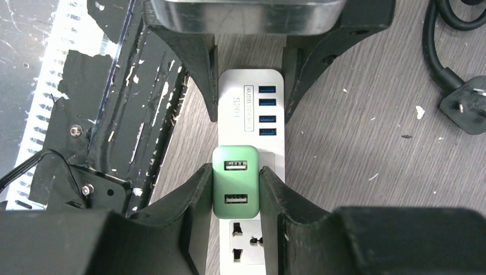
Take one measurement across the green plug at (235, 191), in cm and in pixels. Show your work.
Physical span ≈ 3.9 cm
Edges: (235, 145), (235, 219)
Apparent span = 219 - 145 = 74 px
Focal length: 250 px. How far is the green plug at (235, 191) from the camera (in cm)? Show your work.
Depth = focal length × physical span / apparent span = 250 × 3.9 / 74 = 13.2 cm
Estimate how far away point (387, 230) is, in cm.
3.2
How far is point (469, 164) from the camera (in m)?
0.199
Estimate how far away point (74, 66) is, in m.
0.222
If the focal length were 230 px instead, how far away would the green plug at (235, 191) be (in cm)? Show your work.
Depth = focal length × physical span / apparent span = 230 × 3.9 / 74 = 12.1 cm
